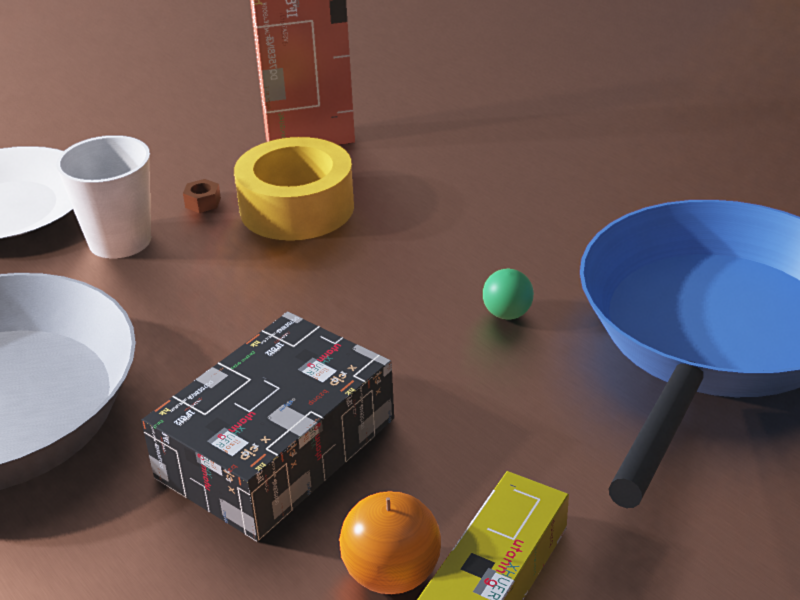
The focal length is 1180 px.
### Compare the pan at (696,310) with the box at (270,423): which one is closer to the camera? Tell me briefly.
I'd say the box.

### What is the distance between the camera and the nut at (201,195)? Tell me briefly.
I'd say 114.7 centimetres.

### i need the depth for point (332,381)
Tell me briefly.
I'd say 85.4 centimetres.

### Which object has the greater depth, point (647,369) or point (343,75)? Tell me briefly.
Point (343,75), I'd say.

### Which one's nearer, point (223,140) or point (307,562)? Tell me briefly.
Point (307,562) is nearer.

### distance from camera to point (161,479)? Tell me briefly.
Roughly 85.7 centimetres.

### Compute the depth of point (606,142) in camera coordinates. Tell me briefly.
I'd say 123.8 centimetres.

